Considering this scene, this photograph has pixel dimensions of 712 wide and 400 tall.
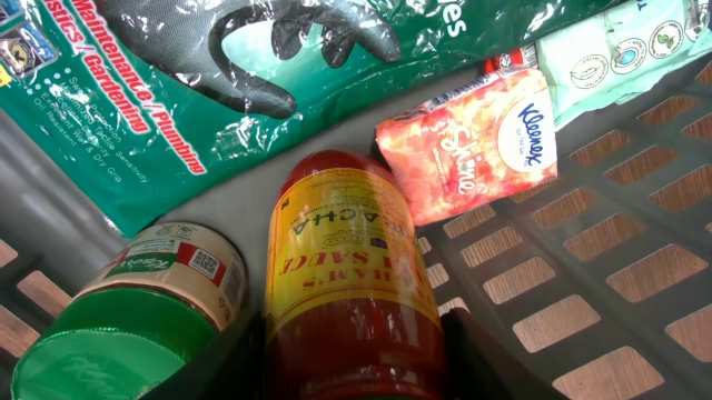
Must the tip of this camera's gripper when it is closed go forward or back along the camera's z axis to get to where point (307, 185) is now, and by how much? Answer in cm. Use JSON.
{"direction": "forward", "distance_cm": 2.8}

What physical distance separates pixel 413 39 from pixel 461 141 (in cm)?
4.9

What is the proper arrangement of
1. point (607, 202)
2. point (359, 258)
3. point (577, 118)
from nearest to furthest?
point (359, 258)
point (607, 202)
point (577, 118)

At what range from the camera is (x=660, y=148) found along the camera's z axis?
154 millimetres

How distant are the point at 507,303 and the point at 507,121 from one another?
0.256 ft

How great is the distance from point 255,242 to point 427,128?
11.4 centimetres

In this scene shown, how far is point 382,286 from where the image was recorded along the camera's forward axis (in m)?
0.089

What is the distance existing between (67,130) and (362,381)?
175mm

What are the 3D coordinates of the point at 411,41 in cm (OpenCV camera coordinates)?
(2.3, -6.9, 15.5)

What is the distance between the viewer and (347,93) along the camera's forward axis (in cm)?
16.5

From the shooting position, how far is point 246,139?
171 millimetres

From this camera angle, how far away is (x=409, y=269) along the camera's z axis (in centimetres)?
10.1

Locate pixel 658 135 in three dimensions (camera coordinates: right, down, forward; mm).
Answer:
(134, -29, 159)

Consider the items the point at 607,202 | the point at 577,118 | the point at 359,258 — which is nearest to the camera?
the point at 359,258

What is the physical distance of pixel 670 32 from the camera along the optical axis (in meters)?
0.158

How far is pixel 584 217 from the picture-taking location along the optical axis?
0.498ft

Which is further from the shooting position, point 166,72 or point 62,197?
point 62,197

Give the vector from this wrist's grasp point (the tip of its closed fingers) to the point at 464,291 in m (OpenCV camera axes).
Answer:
(0.047, 0.005, 0.059)

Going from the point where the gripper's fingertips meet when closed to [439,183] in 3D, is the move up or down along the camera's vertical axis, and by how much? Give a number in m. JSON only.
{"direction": "up", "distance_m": 0.042}

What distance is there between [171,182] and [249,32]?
0.267 ft

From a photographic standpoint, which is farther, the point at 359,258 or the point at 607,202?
the point at 607,202

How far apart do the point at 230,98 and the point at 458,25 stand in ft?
0.344

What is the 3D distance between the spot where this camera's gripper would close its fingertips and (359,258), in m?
0.019

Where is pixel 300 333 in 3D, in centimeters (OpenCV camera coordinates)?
(-1.3, 3.0, 8.2)

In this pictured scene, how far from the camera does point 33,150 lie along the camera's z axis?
6.94 inches

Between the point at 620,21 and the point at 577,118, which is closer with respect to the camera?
the point at 620,21

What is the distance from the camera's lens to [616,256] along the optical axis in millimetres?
134
